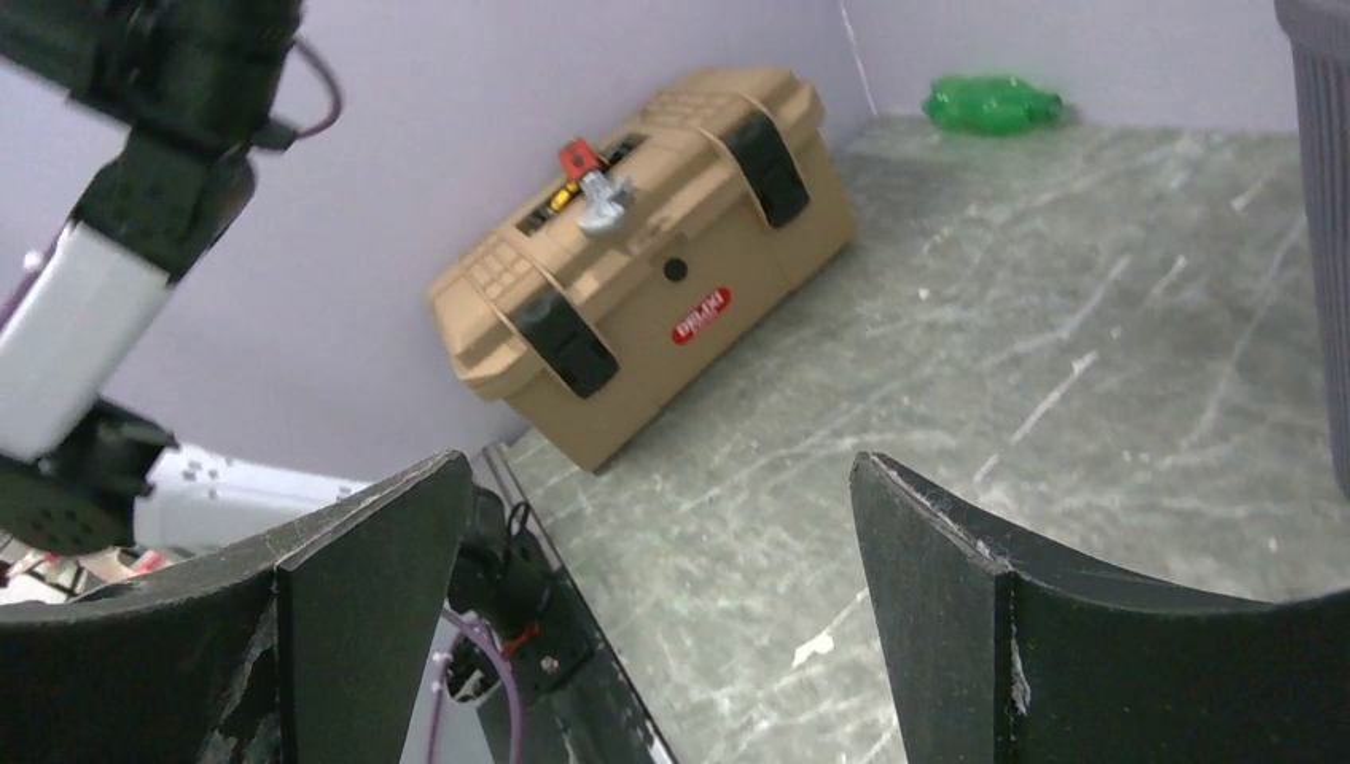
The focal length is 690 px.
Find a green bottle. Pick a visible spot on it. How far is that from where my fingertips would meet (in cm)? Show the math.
Where the fingertips would meet: at (660, 465), depth ~ 14.9 cm
Green bottle: at (976, 104), depth ~ 78.4 cm
Forward = object depth - fingertip depth = 78.4 - 14.9 = 63.5 cm
Right of the fingertips ~ 33.6 cm
Down from the fingertips ~ -33.2 cm
Straight-line distance = sqrt(forward**2 + right**2 + down**2) = sqrt(63.5**2 + 33.6**2 + (-33.2)**2) = 79.1 cm
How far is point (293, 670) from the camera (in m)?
0.08
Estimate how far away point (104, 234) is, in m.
0.35
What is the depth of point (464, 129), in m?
0.76
